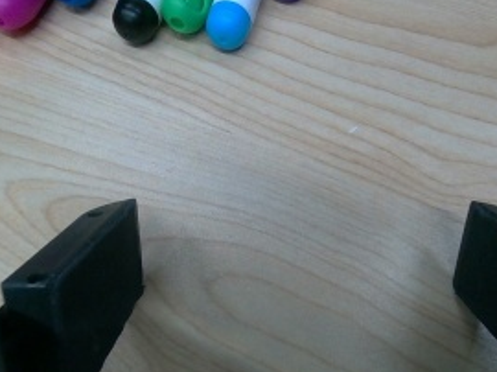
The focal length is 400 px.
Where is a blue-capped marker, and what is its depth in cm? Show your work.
Position in the image: (219, 30)
Edges: (213, 8), (253, 21)
Size in the image = sqrt((253 - 213)**2 + (21 - 8)**2) = 42 px
Real size ~ 1.4 cm
Distance = focal length * real size / size in the image = 400 * 1.4 / 42 = 13.3 cm
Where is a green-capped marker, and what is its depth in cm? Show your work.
Position in the image: (183, 8)
Edges: (162, 10), (208, 10)
Size in the image = 208 - 162 = 46 px
Real size ~ 1.5 cm
Distance = focal length * real size / size in the image = 400 * 1.5 / 46 = 13.0 cm
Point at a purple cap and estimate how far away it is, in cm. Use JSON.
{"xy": [19, 10], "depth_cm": 13.7}
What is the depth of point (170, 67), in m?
0.138
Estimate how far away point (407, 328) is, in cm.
9.7
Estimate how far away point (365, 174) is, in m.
0.118
